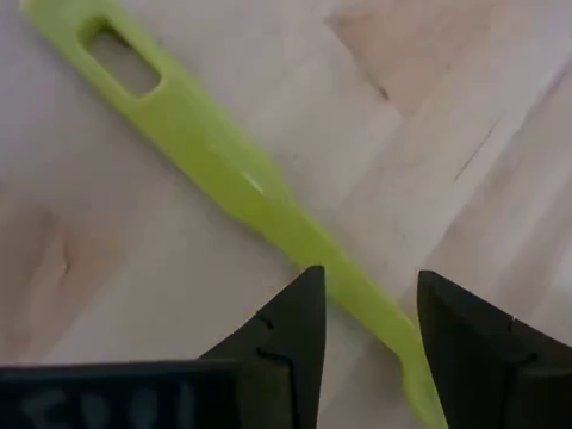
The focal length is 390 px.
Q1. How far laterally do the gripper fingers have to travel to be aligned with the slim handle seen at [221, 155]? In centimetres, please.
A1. 4.5 centimetres left.

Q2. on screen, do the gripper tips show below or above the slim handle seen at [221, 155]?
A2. Below.

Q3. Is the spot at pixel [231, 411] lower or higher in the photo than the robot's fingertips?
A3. Lower.

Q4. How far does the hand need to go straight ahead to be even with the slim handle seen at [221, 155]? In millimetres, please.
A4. Approx. 13 millimetres.

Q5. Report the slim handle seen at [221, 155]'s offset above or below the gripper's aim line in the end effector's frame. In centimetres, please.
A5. 3.4 centimetres up.

